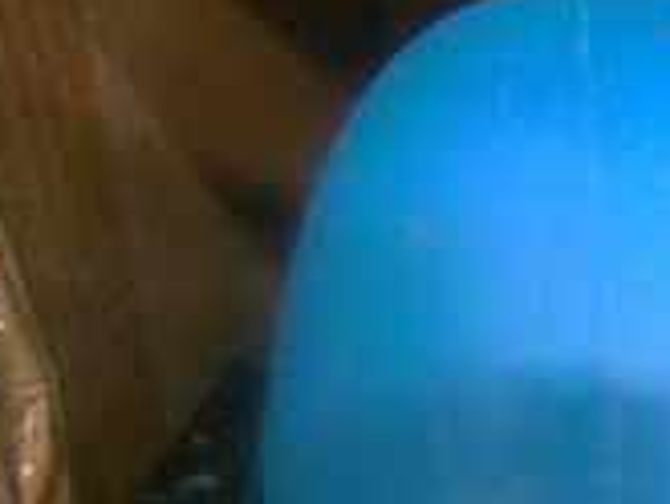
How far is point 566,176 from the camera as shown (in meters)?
0.069

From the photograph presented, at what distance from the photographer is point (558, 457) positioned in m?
0.063

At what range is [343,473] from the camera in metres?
0.071

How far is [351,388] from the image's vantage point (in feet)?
0.237

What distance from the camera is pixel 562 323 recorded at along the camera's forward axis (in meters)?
0.066

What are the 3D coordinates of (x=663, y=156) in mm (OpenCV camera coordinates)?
(26, -8, 69)

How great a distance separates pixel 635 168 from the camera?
69 millimetres

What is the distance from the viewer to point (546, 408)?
64 mm

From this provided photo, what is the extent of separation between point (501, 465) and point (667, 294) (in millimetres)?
18

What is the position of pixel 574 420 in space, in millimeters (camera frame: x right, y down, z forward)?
(18, 13, 64)

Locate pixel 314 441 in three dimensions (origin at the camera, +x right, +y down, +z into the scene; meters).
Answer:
(-0.002, 0.016, 0.073)

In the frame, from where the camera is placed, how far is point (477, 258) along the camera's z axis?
2.73 inches

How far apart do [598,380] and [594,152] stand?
0.061 ft

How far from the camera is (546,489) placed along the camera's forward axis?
2.49 inches
